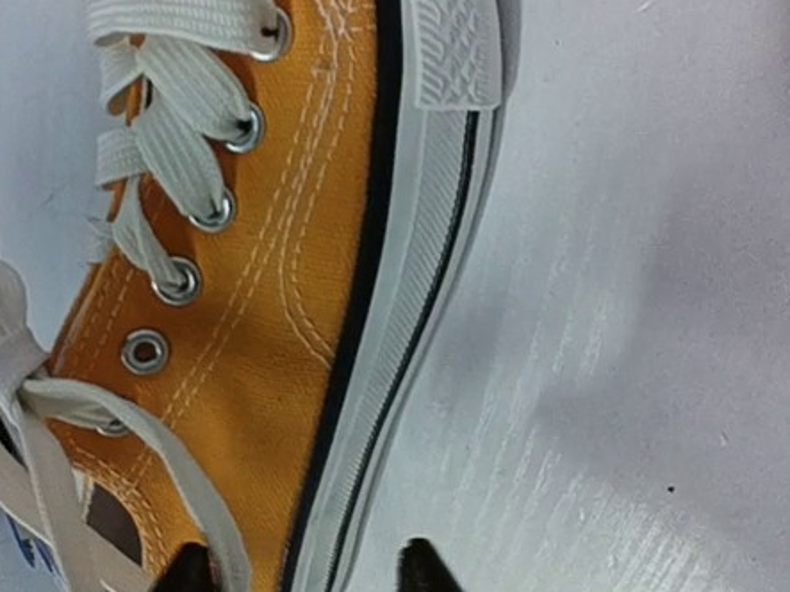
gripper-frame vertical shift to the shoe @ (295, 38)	76 mm up
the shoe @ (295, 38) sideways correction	4 mm left
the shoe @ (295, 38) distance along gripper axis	44 mm
